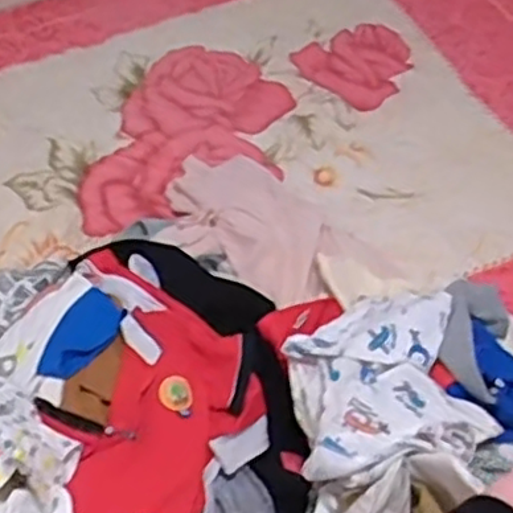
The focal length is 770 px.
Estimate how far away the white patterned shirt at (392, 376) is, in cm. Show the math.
Endpoints: (304, 464), (502, 431)
Real size ≈ 25.0 cm
Size in the image = √((502 - 304)² + (464 - 431)²) = 201 px
Depth = focal length · real size / size in the image = 770 · 25.0 / 201 = 95.8 cm
